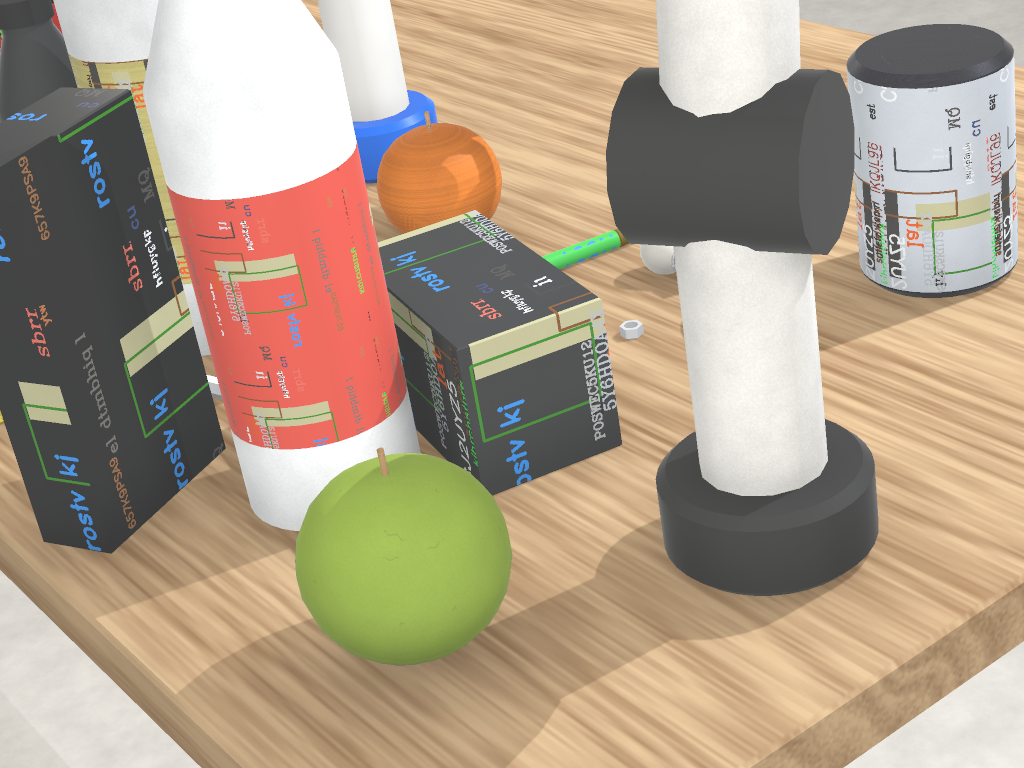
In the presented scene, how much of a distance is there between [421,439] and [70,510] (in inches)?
6.07

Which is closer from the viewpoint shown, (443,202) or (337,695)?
(337,695)

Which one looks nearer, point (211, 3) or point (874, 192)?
point (211, 3)

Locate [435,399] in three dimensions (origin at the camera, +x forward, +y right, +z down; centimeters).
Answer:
(76.9, -3.2, 0.7)

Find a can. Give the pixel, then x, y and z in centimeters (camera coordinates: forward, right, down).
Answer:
(935,159), at (80.9, 18.9, -10.0)

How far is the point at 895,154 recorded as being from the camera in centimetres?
81.6

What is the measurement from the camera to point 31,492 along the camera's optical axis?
0.763m

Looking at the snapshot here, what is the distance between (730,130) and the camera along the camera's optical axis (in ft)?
1.940

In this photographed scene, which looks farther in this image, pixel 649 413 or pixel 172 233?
pixel 172 233

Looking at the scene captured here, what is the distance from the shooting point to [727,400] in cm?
64.4

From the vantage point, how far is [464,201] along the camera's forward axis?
37.57 inches

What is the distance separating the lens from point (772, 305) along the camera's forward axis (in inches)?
24.57

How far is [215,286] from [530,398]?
0.136m

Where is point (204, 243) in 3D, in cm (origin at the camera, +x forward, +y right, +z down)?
(69.7, -11.8, -5.4)

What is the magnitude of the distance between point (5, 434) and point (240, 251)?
0.239 metres

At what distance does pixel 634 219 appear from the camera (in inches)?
24.29

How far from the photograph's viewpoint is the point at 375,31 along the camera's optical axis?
1.052 m

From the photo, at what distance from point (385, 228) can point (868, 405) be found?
34.6cm
